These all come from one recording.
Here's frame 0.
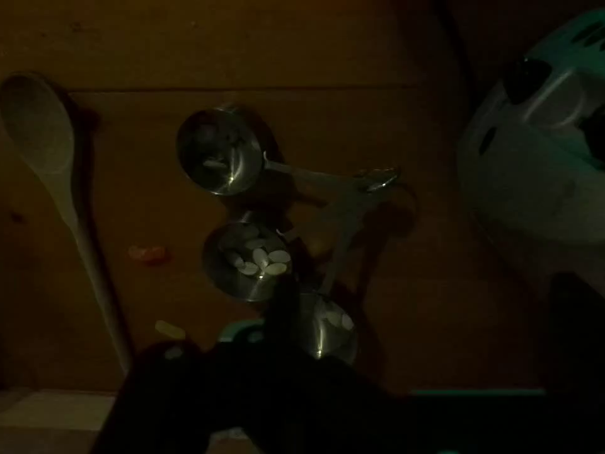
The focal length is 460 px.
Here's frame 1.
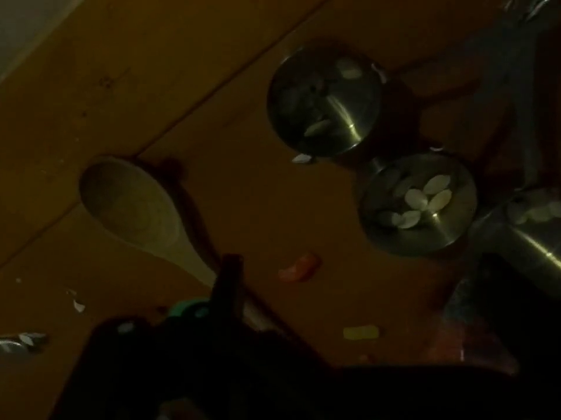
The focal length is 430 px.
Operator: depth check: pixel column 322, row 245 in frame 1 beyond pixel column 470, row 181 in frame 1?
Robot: Yes.
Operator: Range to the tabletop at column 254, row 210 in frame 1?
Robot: About 297 millimetres.
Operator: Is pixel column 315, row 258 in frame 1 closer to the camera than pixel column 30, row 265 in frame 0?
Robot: Yes.
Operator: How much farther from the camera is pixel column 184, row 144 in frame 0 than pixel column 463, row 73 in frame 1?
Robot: 86 millimetres.
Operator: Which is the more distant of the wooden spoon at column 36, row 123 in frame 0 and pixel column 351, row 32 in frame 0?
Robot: The wooden spoon at column 36, row 123 in frame 0.
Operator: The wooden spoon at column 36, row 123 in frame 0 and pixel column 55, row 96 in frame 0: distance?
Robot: About 32 millimetres.
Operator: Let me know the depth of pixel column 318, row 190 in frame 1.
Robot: About 290 millimetres.
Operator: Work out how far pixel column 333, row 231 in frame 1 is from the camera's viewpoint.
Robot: About 306 millimetres.
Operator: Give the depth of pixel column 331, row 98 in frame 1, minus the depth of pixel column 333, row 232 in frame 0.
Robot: -113 millimetres.
